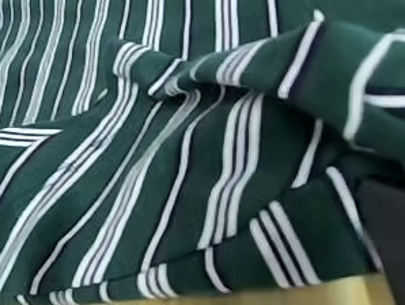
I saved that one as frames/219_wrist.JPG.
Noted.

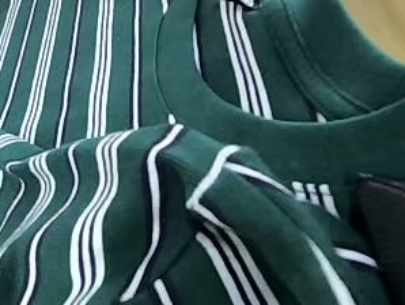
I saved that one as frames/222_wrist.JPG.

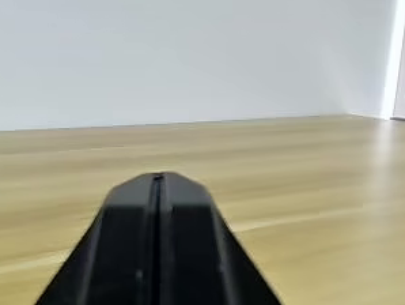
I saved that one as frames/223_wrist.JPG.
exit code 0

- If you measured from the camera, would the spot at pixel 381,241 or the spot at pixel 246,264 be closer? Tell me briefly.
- The spot at pixel 246,264, I think.
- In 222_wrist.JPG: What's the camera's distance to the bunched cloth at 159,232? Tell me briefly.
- I'd estimate 10.7cm.
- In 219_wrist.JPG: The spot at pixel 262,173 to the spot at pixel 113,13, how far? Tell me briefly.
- My estimate is 14.1cm.
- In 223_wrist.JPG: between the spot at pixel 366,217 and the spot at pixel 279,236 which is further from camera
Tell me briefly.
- The spot at pixel 366,217 is farther.
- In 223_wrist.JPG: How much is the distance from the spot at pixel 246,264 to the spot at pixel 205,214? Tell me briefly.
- Estimated: 1.1cm.
